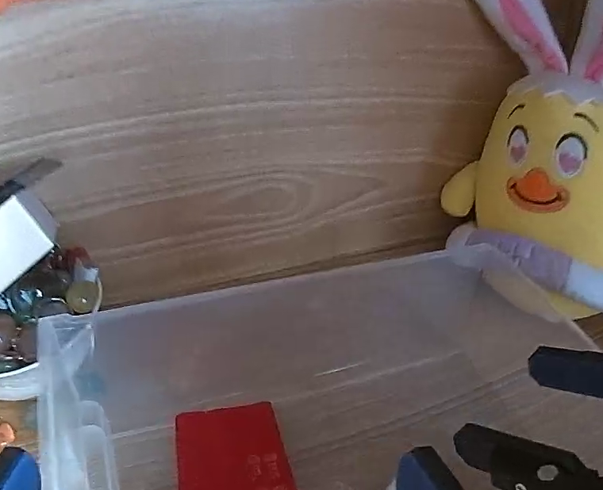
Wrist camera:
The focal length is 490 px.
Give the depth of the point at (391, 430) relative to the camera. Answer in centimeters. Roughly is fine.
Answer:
25
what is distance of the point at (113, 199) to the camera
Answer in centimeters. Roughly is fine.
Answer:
29
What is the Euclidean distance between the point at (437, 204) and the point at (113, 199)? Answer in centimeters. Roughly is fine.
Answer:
26
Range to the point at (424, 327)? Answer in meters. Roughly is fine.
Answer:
0.29
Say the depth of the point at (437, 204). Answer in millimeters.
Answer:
411
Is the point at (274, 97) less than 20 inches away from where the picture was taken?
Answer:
yes
